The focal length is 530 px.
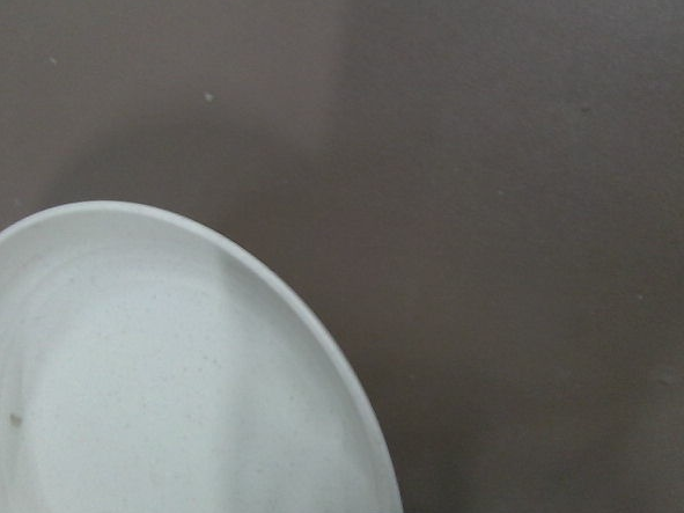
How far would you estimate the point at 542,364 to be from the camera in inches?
7.94

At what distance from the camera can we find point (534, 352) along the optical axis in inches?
7.95

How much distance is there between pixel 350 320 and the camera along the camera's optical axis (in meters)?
0.221

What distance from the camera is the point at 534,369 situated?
20.3 cm

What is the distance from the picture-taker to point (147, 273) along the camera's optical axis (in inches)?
7.86

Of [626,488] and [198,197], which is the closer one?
[626,488]

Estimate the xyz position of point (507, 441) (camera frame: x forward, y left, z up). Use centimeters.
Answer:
(20.9, -6.5, -7.3)

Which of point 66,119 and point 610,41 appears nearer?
point 610,41

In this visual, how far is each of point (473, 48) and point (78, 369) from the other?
0.638 ft

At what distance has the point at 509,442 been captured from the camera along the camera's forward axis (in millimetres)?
209

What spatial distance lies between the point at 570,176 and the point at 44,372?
21.5cm

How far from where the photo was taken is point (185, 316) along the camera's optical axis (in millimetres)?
199

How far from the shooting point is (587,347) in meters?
0.196

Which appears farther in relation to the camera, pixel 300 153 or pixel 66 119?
pixel 66 119

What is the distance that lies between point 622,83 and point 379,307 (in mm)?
120

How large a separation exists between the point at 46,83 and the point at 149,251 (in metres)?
0.117

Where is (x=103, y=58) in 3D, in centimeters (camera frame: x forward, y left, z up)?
(24.1, 10.7, 8.9)
